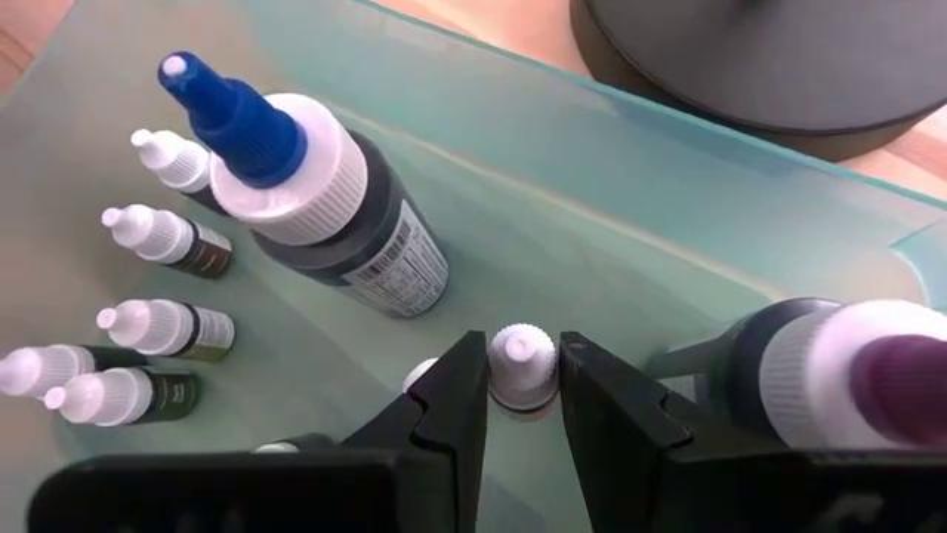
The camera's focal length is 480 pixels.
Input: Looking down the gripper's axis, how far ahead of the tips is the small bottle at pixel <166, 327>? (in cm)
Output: 3.8
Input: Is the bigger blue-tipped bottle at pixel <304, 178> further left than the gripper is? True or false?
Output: True
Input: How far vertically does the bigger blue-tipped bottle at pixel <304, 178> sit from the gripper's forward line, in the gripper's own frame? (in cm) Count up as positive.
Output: 4.0
